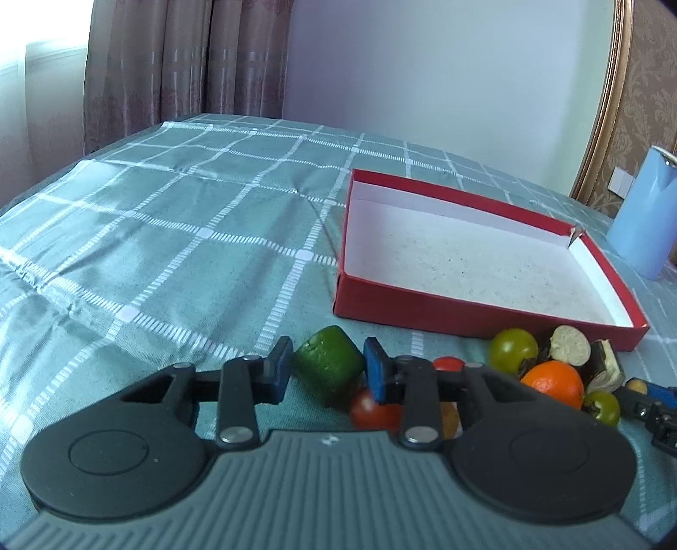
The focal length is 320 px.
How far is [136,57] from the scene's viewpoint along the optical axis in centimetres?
60.5

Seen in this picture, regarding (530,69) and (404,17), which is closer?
(530,69)

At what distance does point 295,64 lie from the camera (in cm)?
111.9

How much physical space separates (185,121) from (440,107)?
87.5cm

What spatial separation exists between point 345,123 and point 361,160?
837 millimetres

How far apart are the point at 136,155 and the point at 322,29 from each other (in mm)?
1024

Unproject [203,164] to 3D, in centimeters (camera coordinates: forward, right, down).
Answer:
(36.8, -16.2, -13.3)

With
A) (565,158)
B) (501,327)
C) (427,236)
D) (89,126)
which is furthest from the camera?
(565,158)

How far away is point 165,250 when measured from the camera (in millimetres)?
224

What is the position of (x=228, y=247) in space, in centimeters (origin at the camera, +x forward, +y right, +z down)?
(23.8, -7.9, -1.6)

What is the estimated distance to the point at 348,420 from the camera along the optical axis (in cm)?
13.9

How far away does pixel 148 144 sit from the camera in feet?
1.403

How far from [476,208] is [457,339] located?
19.8cm

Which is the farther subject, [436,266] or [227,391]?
[436,266]

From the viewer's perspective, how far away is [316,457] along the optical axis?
0.178 feet

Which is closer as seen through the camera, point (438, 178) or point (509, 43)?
point (438, 178)

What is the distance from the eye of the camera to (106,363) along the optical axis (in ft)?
0.439

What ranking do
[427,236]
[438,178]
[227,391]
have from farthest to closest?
[438,178] > [427,236] > [227,391]

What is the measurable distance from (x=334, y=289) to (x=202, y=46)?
96.3 cm

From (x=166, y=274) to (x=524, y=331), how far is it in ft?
0.792

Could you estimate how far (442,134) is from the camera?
1048 millimetres

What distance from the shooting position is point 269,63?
3.611 ft

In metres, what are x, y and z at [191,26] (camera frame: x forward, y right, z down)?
(0.631, -0.391, -0.685)
